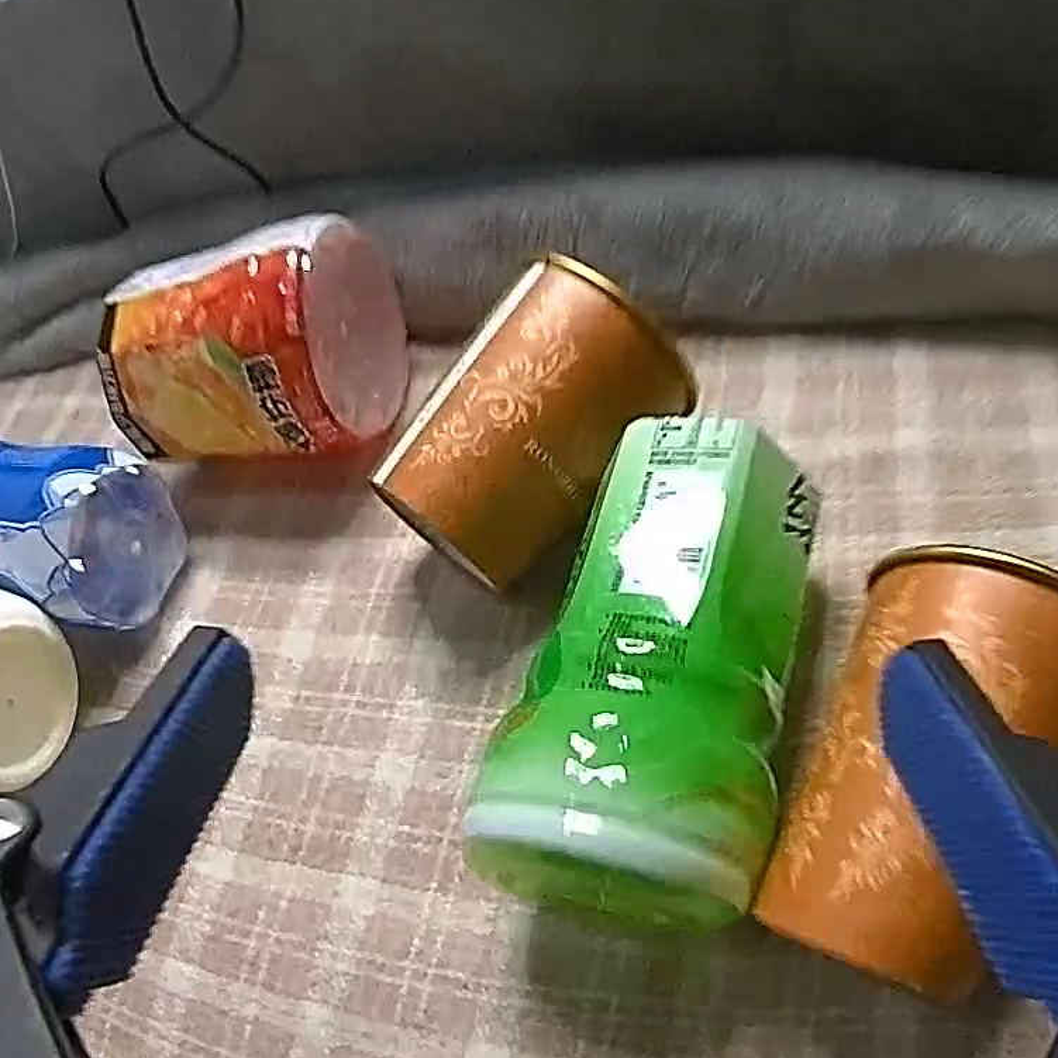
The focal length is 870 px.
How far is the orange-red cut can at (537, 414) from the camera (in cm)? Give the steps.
Physical size ≈ 8.6 cm
Endpoints: (424, 537), (638, 307)
Apparent size = √((638 − 424)² + (537 − 307)²) = 314 px
Distance from the camera = focal length × physical size / apparent size = 870 × 8.6 / 314 = 23.8 cm
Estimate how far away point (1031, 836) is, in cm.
6.8
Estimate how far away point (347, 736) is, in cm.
24.0
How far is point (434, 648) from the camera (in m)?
0.255
